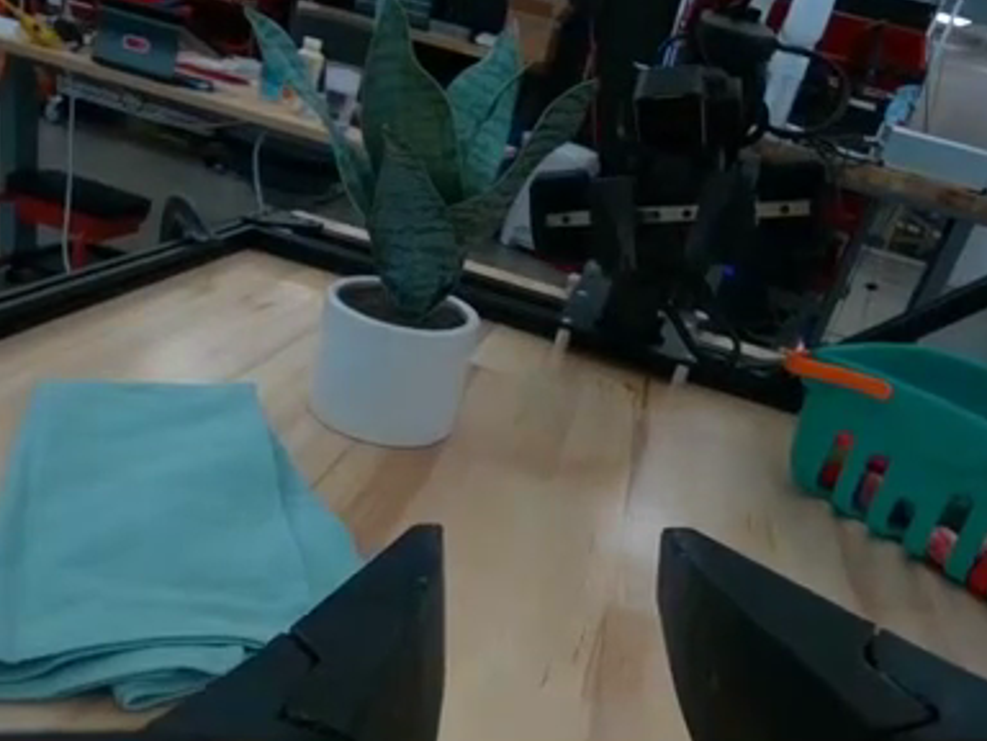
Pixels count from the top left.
Give me the in-plane correction for aiming the gripper at the potted plant.
A: 36 mm to the right / 26 mm down B: 36 mm to the left / 26 mm up C: 36 mm to the left / 26 mm down D: 36 mm to the right / 26 mm up
B
The white pot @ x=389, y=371 — how far ahead of the fingertips along the approach axis?
A: 363 mm B: 1535 mm C: 746 mm D: 3159 mm
A
What distance is the light blue cloth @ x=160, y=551 from the robot's fingertips?
A: 273 mm B: 134 mm
A
I need the approach-axis distance from the fingertips to the potted plant.
A: 715 mm B: 80 mm C: 345 mm D: 166 mm
C
Operator check: the white pot left or right of TCP?
A: right B: left
B
